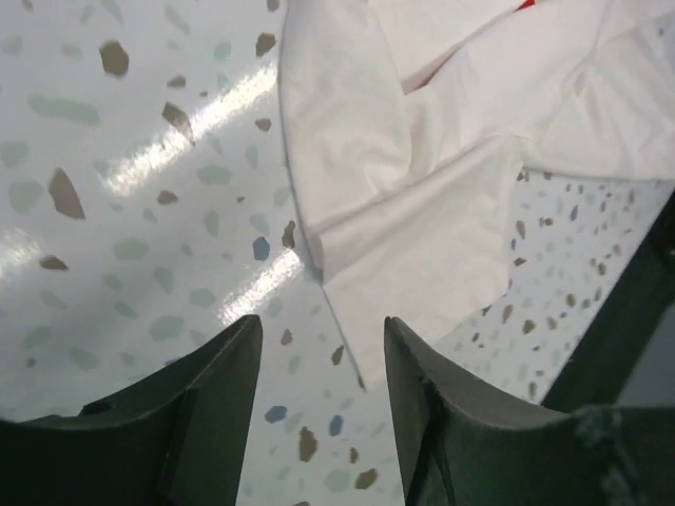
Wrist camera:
Question: For this image, determine the depth of the spot at x=440, y=103. In cm, please.
Answer: 34.5 cm

Question: Work out how far the spot at x=320, y=365 is from the camera's viewpoint. In cm, please.
Answer: 29.7 cm

Question: Next: the spot at x=596, y=355 or the spot at x=43, y=306, which is closer to the camera?
Answer: The spot at x=43, y=306

Question: Is the spot at x=29, y=96 nearer the camera than the spot at x=429, y=93 is? (yes/no)
Answer: Yes

Question: Say the depth of the spot at x=92, y=335. In cm, please.
Answer: 22.3 cm

Question: How far is it from the spot at x=440, y=103 over to the spot at x=92, y=335 (cm)?
Answer: 30.4 cm

Question: Find the real distance, not the image one, between the spot at x=596, y=355 and the spot at x=320, y=365. In cm, please.
Answer: 37.2 cm

